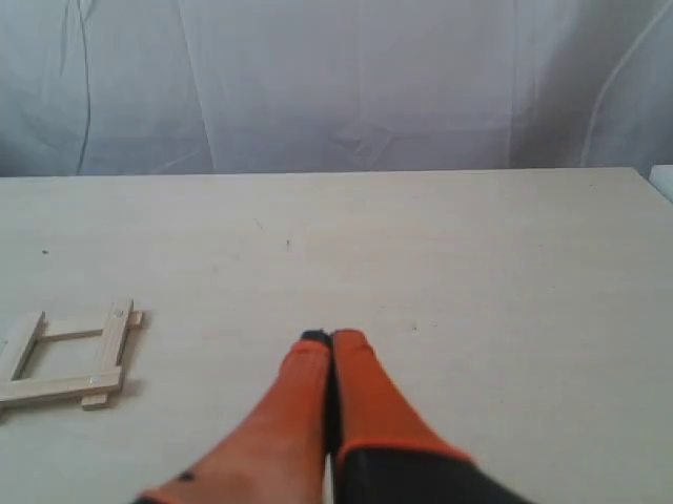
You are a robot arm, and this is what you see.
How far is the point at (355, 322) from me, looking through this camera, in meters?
0.453 m from the camera.
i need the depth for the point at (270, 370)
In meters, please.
It's roughly 0.411 m from the lens.
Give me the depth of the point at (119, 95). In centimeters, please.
Looks like 80.5 cm.
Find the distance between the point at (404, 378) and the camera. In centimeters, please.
It's roughly 39.8 cm from the lens.
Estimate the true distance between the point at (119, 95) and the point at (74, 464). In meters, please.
My estimate is 0.607 m.
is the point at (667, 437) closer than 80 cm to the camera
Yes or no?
Yes.
